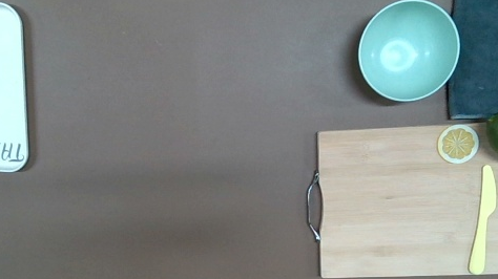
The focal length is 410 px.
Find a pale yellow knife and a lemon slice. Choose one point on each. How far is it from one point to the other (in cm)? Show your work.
Pale yellow knife: at (489, 196), depth ≈ 61.3 cm
Lemon slice: at (458, 141), depth ≈ 60.0 cm
Gap in the image plane ≈ 9.9 cm
Depth gap = 61.3 − 60.0 = 1.3 cm
Distance = √(gap in the image plane² + depth gap²) = √(9.9² + 1.3²) = 10.0 cm
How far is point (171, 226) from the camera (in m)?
0.672
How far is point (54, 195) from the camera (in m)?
0.679
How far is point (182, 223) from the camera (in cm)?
67.0
